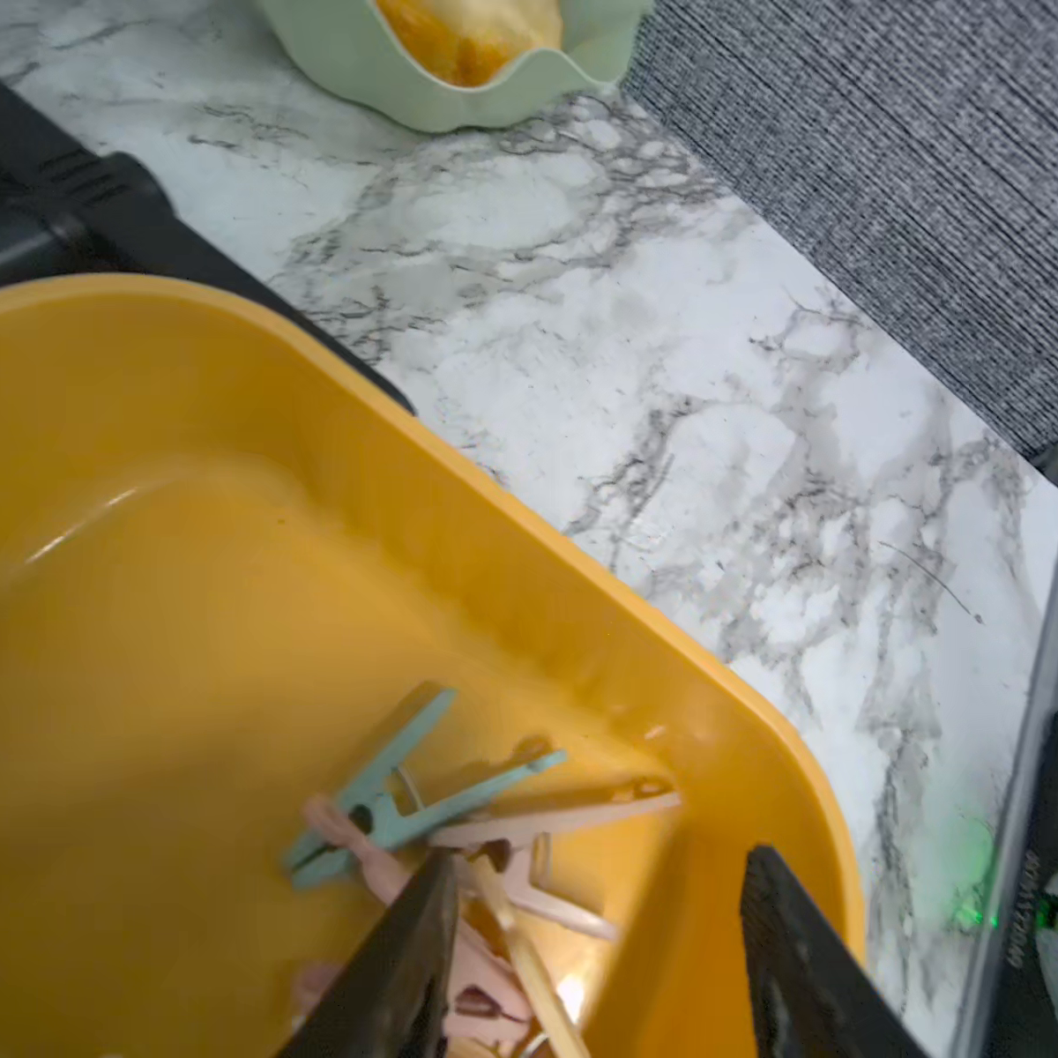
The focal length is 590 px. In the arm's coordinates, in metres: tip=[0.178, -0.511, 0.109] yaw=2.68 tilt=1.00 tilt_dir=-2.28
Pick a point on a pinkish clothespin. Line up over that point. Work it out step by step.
Pinkish clothespin: at (530, 828)
Going straight down, the gripper lands at: (490, 873)
Offset right in the image ≈ 0.011 m
Offset up in the image ≈ 0.011 m
Image right, in the arm's axes = (cos(yaw), sin(yaw)) = (cos(2.68), sin(2.68)) = (-0.895, 0.445)
Image up, in the arm's axes = (-sin(yaw), cos(yaw)) = (-0.445, -0.895)
Move = offset right · image right + offset up · image up = 0.011 · (-0.895, 0.445) + 0.011 · (-0.445, -0.895) = (-0.015, -0.005) m
Target = tip + move = (0.178, -0.511) + (-0.015, -0.005) = (0.163, -0.516) m
Length of the move = √((-0.015)² + (-0.005)²) = 0.016 m
Lined up before moving (within 0.02 m)? 0.016 < 0.02, so yes
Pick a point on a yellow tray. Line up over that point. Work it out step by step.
Yellow tray: at (112, 563)
Going straight down, the gripper lands at: (490, 873)
Offset right in the image ≈ -0.109 m
Offset up in the image ≈ 0.070 m
Image right, in the arm's axes = (cos(yaw), sin(yaw)) = (cos(2.68), sin(2.68)) = (-0.895, 0.445)
Image up, in the arm's axes = (-sin(yaw), cos(yaw)) = (-0.445, -0.895)
Move = offset right · image right + offset up · image up = -0.109 · (-0.895, 0.445) + 0.070 · (-0.445, -0.895) = (0.066, -0.111) m
Target = tip + move = (0.178, -0.511) + (0.066, -0.111) = (0.244, -0.622) m
Length of the move = √(0.066² + (-0.111)²) = 0.129 m
Lined up before moving (within 0.02 m)? 0.129 ≥ 0.02, so no
